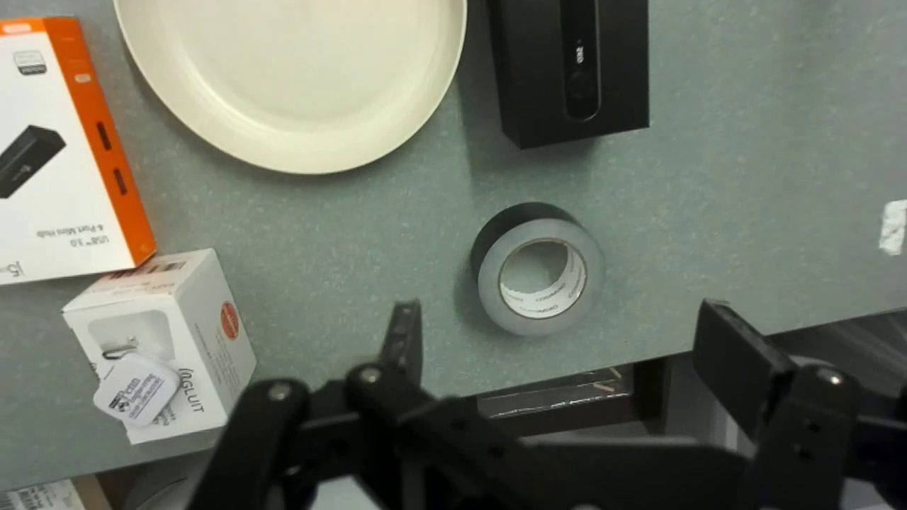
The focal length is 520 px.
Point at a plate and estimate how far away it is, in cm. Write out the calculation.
Pixel: (297, 85)
Edge pixels: (150, 87), (448, 87)
Apparent span = 448 - 150 = 298 px
Physical span: about 22.8 cm
Depth = focal length * physical span / apparent span = 520 * 22.8 / 298 = 39.8 cm
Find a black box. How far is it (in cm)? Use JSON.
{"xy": [617, 71], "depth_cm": 37.7}
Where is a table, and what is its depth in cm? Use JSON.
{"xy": [355, 268], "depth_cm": 49.9}
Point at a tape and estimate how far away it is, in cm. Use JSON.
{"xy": [545, 304], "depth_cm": 49.8}
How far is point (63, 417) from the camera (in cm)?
52.6
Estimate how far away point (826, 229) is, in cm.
52.7
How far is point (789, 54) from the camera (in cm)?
45.8
